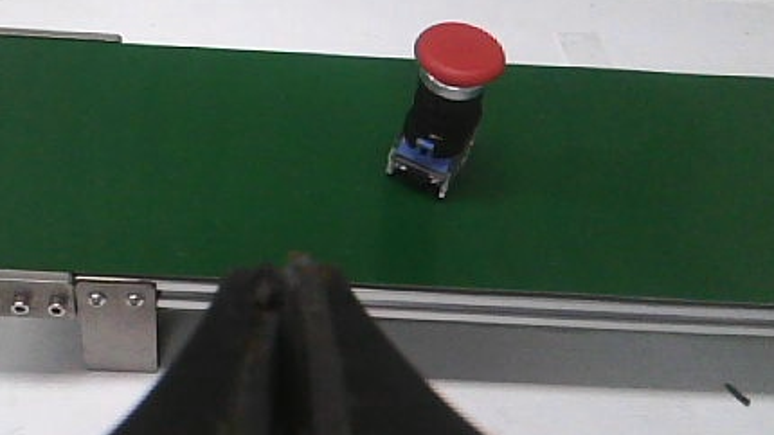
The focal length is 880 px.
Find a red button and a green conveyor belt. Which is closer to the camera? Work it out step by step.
Red button: pixel (456, 53), depth ≈ 36.2 cm
Green conveyor belt: pixel (87, 157), depth ≈ 41.0 cm
Compare the depths: 36.2 < 41.0
Closer to the camera: red button
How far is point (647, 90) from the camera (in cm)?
47.1
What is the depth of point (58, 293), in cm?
36.3
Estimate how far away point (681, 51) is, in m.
0.610
